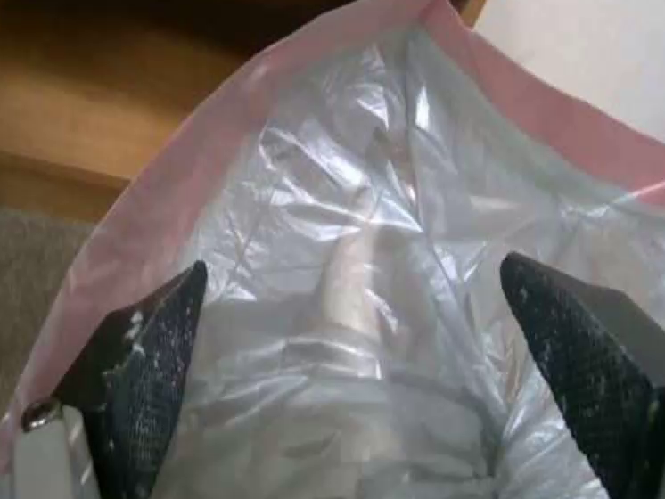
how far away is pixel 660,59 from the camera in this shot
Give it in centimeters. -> I'd estimate 51.6cm.
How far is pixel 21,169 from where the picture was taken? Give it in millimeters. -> Around 376mm.
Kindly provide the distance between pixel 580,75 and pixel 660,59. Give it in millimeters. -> Around 90mm.
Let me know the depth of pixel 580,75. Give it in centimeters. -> That's 52.5cm.
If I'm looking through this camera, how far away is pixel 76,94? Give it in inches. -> 16.2in from the camera.
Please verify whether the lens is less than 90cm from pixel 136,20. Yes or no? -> yes
